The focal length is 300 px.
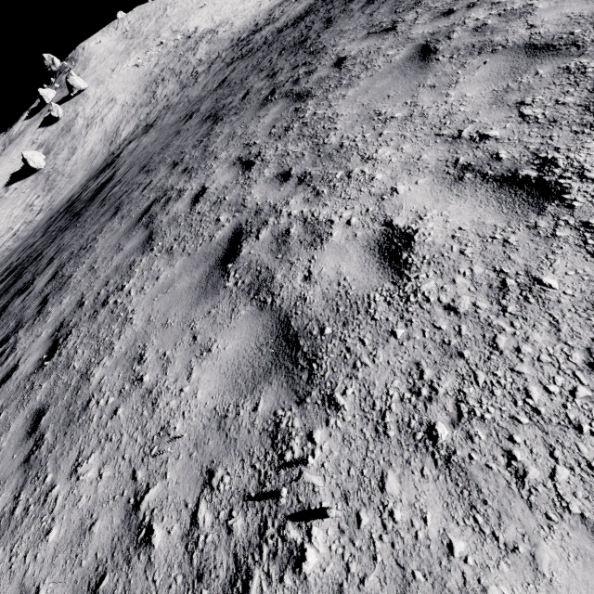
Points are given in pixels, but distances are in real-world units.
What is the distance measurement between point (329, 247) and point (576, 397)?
1.94 m

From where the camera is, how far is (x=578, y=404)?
1360 mm

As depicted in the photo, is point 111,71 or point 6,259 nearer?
point 6,259

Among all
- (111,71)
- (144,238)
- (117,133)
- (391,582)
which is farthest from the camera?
(111,71)

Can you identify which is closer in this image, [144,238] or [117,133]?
[144,238]

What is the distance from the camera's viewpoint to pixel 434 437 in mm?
1513

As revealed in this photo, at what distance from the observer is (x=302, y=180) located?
376cm

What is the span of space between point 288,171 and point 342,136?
0.84m

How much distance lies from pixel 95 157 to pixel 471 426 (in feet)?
129

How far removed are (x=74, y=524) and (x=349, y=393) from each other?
2256mm

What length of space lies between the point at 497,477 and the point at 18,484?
3840 millimetres

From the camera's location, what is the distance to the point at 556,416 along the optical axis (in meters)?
1.37

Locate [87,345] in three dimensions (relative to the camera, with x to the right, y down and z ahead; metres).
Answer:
(-2.65, 0.62, 3.77)

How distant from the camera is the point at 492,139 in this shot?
106 inches

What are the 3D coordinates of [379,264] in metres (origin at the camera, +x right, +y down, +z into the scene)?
(0.65, -0.26, 2.36)

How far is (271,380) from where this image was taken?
2.16m

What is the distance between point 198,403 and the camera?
2.34 meters

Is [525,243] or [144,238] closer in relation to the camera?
[525,243]

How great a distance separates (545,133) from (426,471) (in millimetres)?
2827

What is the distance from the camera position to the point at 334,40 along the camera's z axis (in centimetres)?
749

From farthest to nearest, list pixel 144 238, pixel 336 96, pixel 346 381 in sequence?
pixel 144 238, pixel 336 96, pixel 346 381

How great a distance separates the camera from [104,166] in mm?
23750

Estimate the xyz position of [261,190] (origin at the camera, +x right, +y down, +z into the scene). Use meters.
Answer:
(-0.50, -1.49, 4.16)
